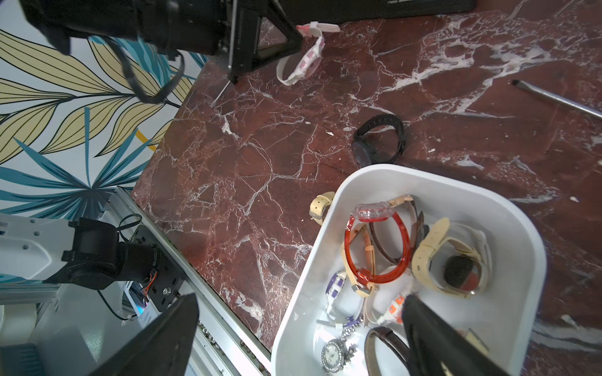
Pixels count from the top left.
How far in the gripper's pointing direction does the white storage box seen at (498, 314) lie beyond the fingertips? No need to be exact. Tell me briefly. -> That'd be 6 cm.
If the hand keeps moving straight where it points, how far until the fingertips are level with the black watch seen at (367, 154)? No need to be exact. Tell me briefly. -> Still 19 cm.
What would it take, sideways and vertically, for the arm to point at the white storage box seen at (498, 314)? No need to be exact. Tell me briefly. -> Move the gripper 18 cm right and 9 cm down.
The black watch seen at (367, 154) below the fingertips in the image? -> No.
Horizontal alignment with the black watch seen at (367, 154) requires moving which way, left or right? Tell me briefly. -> The black watch seen at (367, 154)? right.
